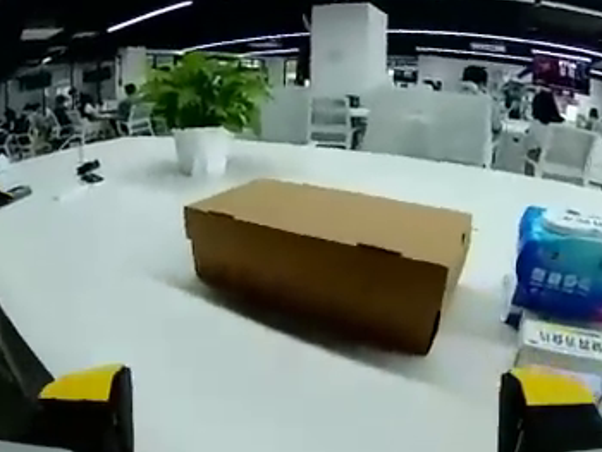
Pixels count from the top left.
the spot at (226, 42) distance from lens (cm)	508.1
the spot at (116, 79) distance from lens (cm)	500.6
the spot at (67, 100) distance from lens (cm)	460.1
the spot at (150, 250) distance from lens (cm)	50.7
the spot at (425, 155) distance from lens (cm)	122.9
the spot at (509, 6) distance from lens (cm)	403.3
